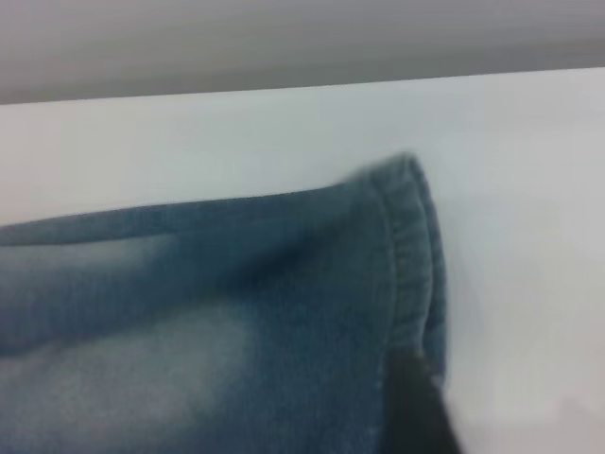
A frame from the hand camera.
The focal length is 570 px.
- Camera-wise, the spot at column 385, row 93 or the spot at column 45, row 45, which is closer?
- the spot at column 385, row 93
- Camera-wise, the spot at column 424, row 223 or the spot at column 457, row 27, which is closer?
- the spot at column 424, row 223
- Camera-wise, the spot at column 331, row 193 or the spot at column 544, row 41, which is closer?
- the spot at column 331, row 193
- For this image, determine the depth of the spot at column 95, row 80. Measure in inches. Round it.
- around 18 inches
